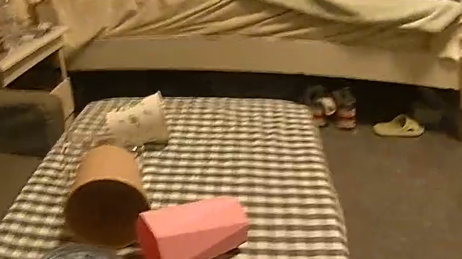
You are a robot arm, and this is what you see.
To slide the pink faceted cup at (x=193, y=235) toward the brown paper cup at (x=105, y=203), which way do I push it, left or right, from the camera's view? left
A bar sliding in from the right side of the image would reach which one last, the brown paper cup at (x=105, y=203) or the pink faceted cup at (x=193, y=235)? the brown paper cup
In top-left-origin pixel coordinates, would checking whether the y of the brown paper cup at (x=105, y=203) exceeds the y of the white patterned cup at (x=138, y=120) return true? yes
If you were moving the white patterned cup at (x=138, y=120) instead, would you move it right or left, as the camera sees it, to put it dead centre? right
